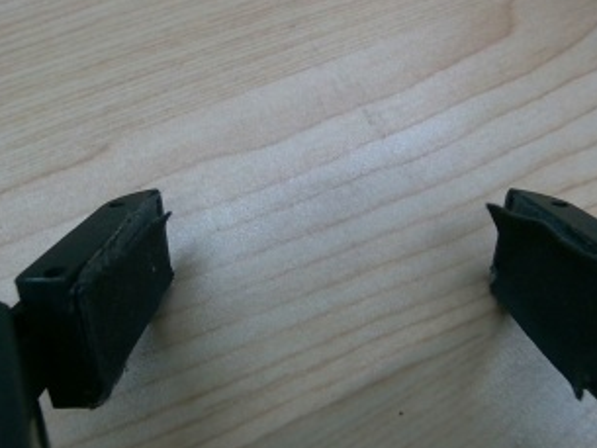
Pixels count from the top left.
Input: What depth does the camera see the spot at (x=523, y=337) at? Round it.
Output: Its depth is about 10 cm.
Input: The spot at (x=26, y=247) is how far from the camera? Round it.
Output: It's 10 cm away.
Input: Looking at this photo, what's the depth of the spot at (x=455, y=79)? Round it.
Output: Roughly 12 cm.
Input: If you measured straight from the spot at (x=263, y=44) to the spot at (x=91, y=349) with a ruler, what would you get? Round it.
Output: Estimated: 10 cm.
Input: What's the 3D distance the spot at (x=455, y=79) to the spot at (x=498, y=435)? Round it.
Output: Estimated: 9 cm.
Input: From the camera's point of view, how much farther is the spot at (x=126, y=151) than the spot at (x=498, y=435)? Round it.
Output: Around 3 cm, I think.
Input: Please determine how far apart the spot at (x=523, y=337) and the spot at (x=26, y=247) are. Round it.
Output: Looks like 12 cm.
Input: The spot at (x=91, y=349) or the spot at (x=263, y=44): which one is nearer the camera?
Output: I'd say the spot at (x=91, y=349).
